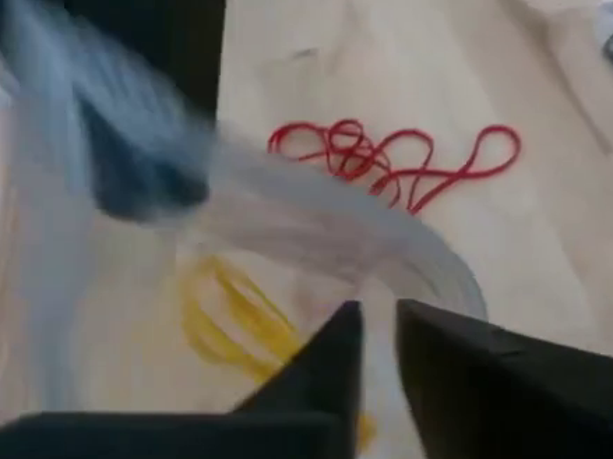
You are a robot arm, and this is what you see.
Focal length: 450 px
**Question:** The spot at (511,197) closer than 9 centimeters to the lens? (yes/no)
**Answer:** no

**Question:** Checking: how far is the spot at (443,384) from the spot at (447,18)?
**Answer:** roughly 27.9 centimeters

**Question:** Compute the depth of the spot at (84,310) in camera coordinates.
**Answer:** Around 23.6 centimeters.

